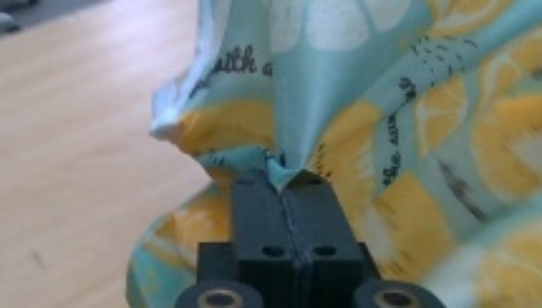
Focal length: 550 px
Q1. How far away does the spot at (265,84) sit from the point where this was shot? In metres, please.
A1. 0.132 metres

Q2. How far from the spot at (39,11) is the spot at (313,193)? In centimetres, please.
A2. 210.3 centimetres

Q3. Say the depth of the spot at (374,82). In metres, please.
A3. 0.137 metres

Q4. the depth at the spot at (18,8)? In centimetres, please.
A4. 198.2 centimetres

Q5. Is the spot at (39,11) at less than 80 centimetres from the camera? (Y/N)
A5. N

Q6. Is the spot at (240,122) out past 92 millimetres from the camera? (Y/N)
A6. Y

